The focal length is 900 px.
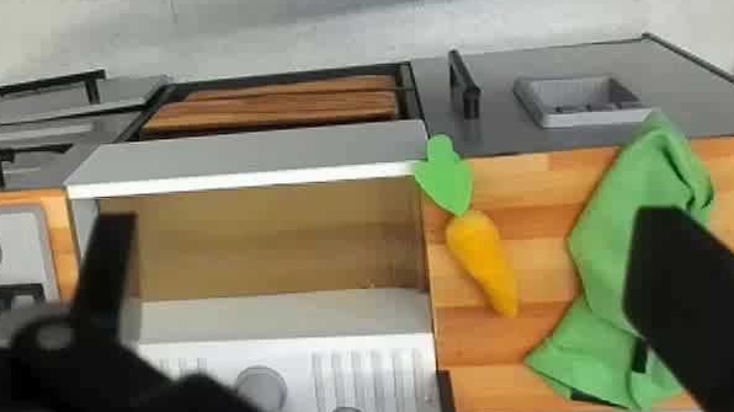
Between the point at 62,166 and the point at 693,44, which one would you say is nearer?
the point at 62,166

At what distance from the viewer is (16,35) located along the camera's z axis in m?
1.412

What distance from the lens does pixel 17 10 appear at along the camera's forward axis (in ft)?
4.594

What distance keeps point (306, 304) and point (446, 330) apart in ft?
0.527

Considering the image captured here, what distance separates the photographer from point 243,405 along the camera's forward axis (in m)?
0.094

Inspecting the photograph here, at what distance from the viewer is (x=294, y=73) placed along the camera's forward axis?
1403 mm

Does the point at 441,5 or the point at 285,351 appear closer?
the point at 285,351

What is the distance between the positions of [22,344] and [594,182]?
75.0 cm

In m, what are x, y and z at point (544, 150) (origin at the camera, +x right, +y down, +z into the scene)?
(0.155, -0.050, 0.827)

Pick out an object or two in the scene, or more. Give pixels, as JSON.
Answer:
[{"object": "towel", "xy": [615, 253]}]

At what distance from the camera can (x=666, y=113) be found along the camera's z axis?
900 millimetres

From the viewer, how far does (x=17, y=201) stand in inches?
33.28

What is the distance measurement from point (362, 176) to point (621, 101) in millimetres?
314

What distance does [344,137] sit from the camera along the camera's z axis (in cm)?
94.3

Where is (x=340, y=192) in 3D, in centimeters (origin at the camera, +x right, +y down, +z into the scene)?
(-2.8, -1.4, 93.1)

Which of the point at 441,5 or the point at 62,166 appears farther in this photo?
the point at 441,5

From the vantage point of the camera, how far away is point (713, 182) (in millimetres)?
801

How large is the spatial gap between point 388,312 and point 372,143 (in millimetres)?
170
